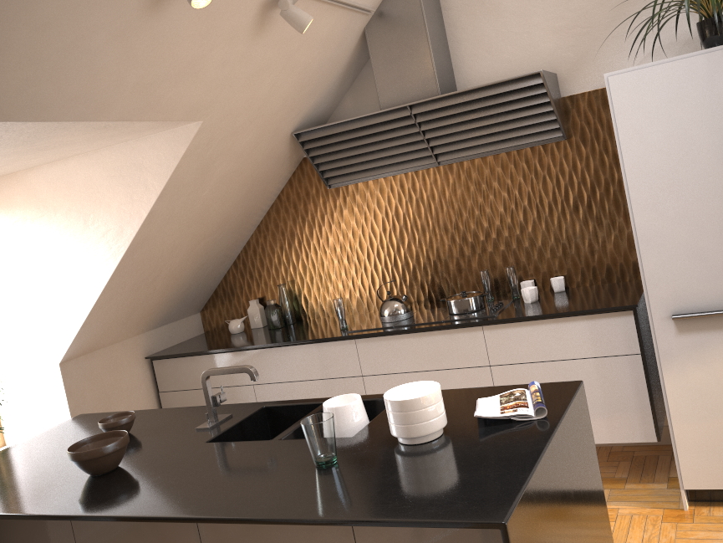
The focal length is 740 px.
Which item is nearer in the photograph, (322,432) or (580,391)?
(322,432)

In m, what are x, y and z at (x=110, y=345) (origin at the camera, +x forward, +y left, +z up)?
(4.68, 1.55, -0.45)

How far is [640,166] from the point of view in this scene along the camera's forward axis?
318 centimetres

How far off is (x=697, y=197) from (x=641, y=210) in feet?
0.77

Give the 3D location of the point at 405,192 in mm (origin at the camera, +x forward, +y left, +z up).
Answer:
(4548, -274, 486)

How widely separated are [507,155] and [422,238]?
0.74m

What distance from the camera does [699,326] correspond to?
320cm

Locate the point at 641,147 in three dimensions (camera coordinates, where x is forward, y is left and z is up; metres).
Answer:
(3.17, -1.22, 0.54)

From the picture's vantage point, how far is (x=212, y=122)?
144 inches

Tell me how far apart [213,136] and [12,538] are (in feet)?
6.49

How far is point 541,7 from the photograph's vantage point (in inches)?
157

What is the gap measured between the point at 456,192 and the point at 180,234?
1.64 metres

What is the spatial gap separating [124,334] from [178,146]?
1.56 m

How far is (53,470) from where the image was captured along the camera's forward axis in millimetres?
2839

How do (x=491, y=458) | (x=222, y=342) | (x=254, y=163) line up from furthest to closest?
(x=222, y=342), (x=254, y=163), (x=491, y=458)

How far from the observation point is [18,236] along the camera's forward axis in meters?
4.30

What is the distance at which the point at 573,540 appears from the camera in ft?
7.09

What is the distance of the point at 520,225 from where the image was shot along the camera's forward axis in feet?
14.0

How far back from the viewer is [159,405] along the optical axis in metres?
4.98

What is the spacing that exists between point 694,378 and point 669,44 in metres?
1.72

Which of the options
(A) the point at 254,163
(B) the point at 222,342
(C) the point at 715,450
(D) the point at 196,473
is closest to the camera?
(D) the point at 196,473

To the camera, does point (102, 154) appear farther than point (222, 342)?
No
